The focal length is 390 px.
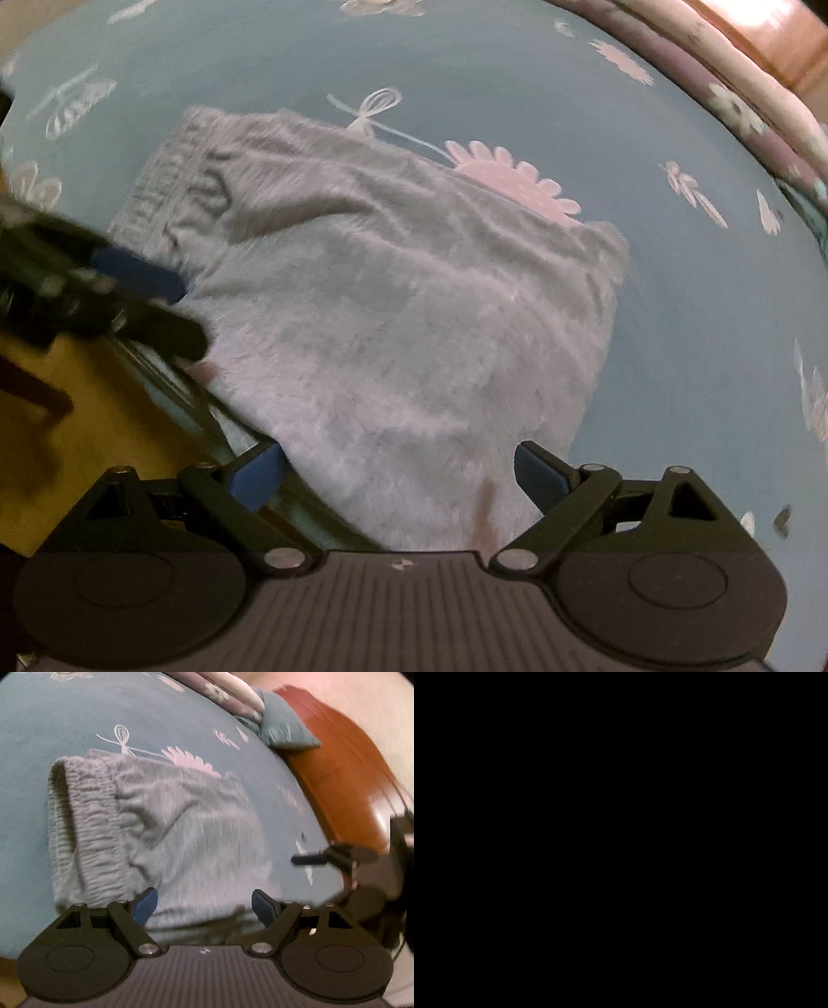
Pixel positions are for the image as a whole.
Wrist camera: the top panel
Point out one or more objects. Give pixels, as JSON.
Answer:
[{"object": "rolled flowered quilt", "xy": [759, 123]}]

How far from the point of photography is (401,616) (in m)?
0.04

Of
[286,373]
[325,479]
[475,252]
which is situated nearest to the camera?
[325,479]

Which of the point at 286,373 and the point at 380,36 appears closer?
the point at 286,373

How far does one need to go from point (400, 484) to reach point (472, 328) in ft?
0.29

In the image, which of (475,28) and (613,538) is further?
(475,28)

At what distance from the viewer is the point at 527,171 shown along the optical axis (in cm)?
31.6

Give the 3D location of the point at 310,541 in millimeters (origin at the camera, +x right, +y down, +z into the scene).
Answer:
(-50, 99, 167)

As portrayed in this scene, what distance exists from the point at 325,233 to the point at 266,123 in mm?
105

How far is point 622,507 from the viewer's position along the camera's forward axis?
3.08 inches

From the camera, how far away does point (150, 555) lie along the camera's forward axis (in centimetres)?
4.9

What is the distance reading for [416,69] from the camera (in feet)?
1.17

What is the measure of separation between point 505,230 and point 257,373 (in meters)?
0.18

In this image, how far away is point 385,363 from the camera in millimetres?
184

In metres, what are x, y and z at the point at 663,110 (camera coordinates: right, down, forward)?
(0.425, -0.391, 0.486)

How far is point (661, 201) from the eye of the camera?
1.165ft

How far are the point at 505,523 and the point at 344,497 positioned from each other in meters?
0.08

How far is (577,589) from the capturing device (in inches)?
1.88
